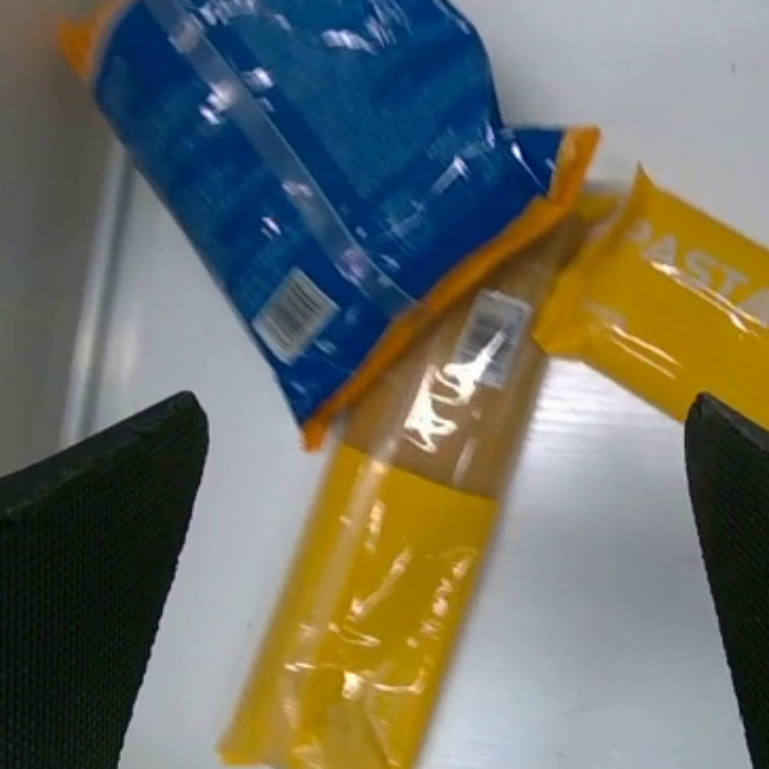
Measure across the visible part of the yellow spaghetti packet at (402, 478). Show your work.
Real span ≈ 7.7 cm
Edges: (334, 453), (500, 515)
Apparent span = √((500 - 334)² + (515 - 453)²) = 177 px
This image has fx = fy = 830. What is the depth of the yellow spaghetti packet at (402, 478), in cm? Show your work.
Depth = focal length · real span / apparent span = 830 · 7.7 / 177 = 36.1 cm
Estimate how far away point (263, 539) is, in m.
0.391
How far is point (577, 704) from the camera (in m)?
0.357
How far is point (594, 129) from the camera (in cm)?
31.5
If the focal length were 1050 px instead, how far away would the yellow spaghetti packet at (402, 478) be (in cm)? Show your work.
Depth = focal length · real span / apparent span = 1050 · 7.7 / 177 = 45.7 cm
